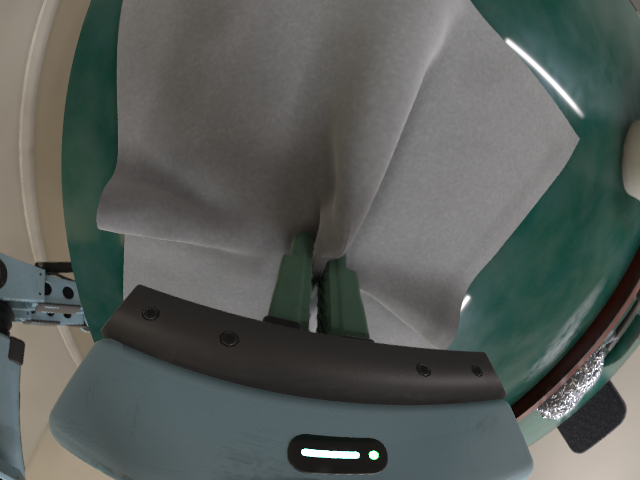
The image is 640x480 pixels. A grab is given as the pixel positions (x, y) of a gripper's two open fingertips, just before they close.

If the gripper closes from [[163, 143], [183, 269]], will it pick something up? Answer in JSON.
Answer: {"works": true}

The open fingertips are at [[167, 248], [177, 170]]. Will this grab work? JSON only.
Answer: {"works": true}

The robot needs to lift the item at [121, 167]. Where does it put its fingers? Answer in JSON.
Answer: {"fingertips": [[168, 245], [185, 182]]}

